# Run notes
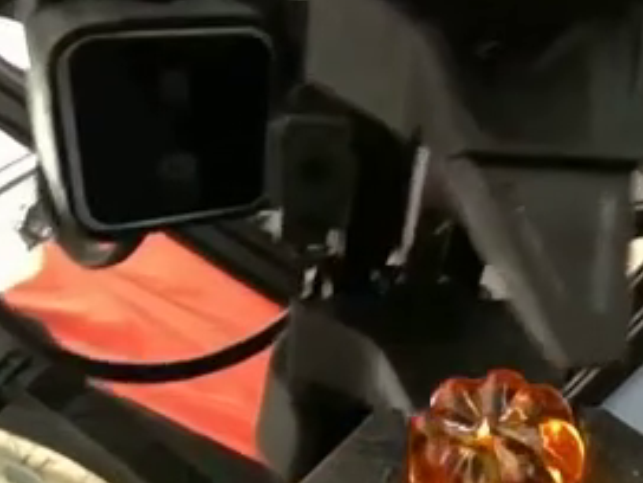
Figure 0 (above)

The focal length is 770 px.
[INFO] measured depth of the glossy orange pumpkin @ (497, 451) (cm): 9.4
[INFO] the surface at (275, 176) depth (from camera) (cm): 17.9
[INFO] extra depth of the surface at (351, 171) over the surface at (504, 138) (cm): 6.1
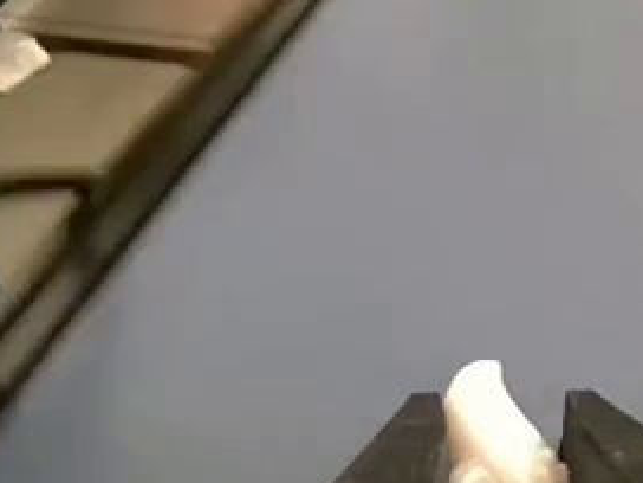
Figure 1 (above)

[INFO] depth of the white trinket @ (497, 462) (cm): 9.6
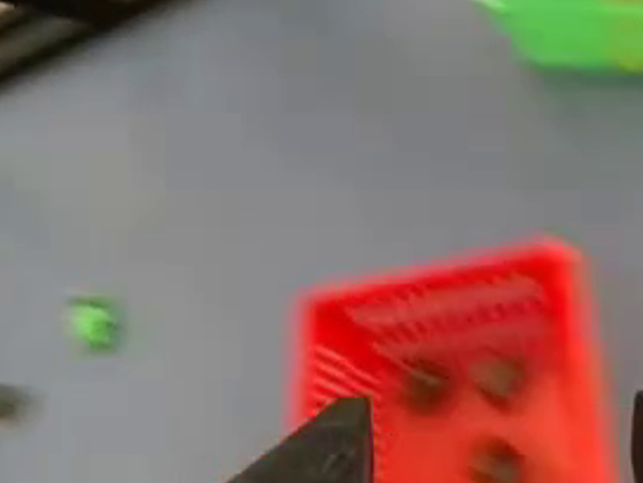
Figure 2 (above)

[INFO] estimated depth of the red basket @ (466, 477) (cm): 30.4
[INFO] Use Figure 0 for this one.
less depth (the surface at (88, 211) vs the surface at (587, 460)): surface at (587, 460)
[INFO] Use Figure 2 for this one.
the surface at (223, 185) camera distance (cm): 46.2
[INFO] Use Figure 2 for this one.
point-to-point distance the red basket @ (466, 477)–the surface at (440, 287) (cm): 7.9
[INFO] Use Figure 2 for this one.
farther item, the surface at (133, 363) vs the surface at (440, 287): surface at (133, 363)
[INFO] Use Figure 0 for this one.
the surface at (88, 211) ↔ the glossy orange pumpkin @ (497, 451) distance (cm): 10.9
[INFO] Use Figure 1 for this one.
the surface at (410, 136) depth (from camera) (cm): 19.7
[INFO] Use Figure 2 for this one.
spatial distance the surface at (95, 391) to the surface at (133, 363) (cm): 2.5
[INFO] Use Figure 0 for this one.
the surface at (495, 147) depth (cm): 11.2
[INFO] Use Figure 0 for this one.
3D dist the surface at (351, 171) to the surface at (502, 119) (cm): 6.1
